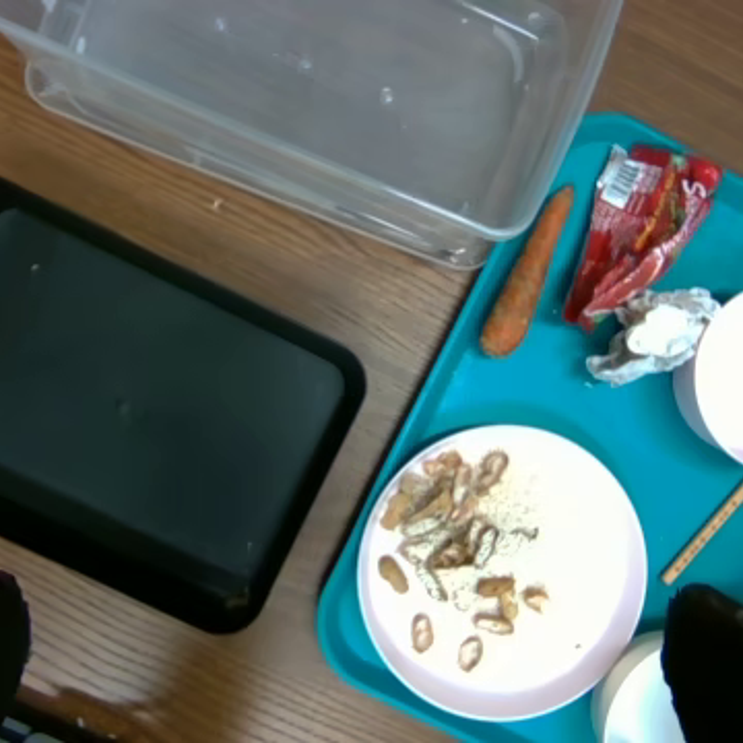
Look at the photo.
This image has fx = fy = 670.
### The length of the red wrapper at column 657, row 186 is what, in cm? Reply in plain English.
About 11.7 centimetres.

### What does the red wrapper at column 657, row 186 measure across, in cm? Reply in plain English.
Something like 5.9 centimetres.

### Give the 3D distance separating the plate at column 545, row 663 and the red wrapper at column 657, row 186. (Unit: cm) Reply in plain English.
About 32.1 centimetres, straight-line.

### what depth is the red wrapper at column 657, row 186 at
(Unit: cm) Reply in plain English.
I'd estimate 43.8 centimetres.

